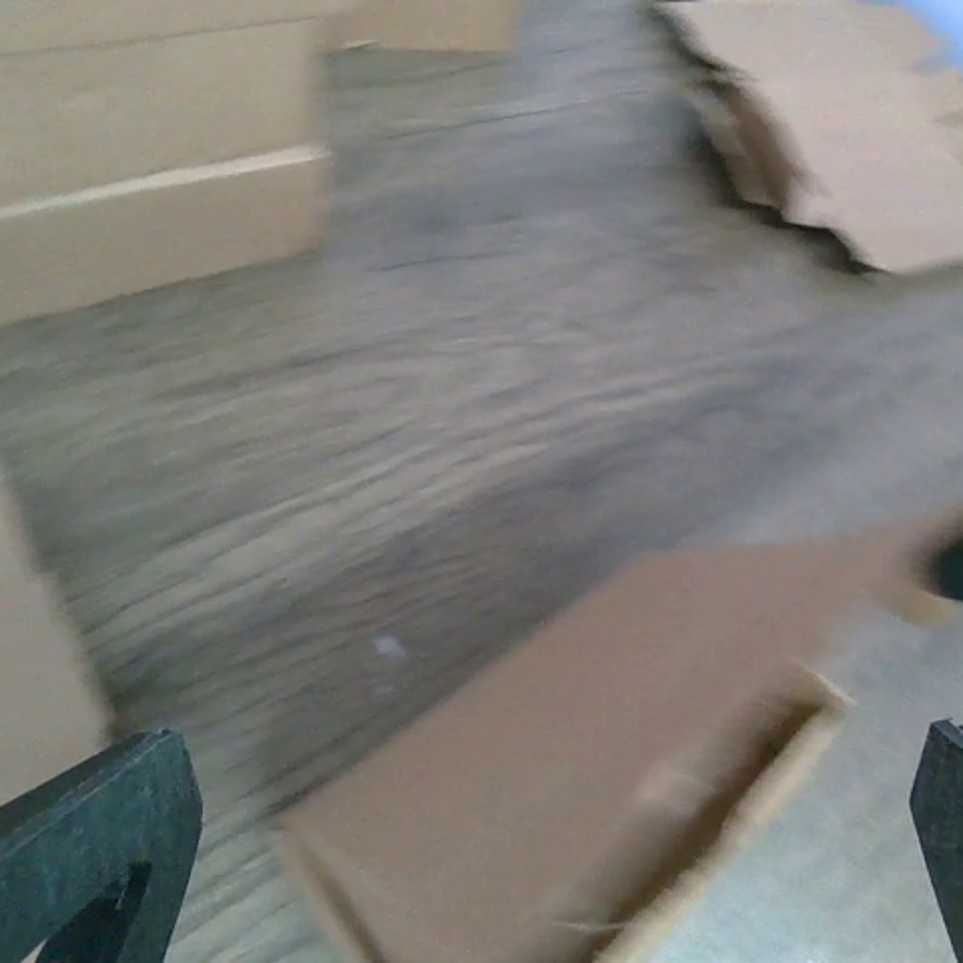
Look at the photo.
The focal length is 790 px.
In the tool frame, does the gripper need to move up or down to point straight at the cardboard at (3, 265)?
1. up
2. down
1.
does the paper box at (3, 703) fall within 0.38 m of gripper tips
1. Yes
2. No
1.
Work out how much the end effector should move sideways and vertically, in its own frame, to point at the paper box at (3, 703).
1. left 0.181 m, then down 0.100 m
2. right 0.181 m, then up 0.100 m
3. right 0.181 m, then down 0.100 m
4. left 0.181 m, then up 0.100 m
1.
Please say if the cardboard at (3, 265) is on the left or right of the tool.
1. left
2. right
1.
